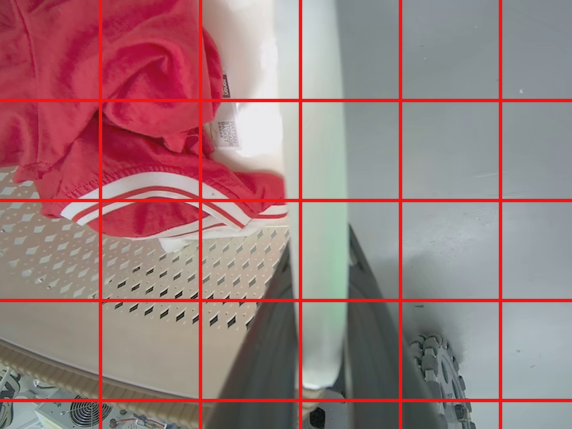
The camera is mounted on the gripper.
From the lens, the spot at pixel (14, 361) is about 7.1 inches away.
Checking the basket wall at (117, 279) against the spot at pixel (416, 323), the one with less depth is the basket wall at (117, 279).
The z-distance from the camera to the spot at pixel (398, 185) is 13.9 inches.
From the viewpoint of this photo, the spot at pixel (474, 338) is 16.3 inches away.
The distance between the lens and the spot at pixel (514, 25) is 9.5 inches.
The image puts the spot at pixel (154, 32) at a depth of 7.5 inches.
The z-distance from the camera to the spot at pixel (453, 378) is 16.4 inches.
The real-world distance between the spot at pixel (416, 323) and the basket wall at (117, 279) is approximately 15.9 inches.
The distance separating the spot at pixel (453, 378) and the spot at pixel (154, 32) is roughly 21.4 inches.
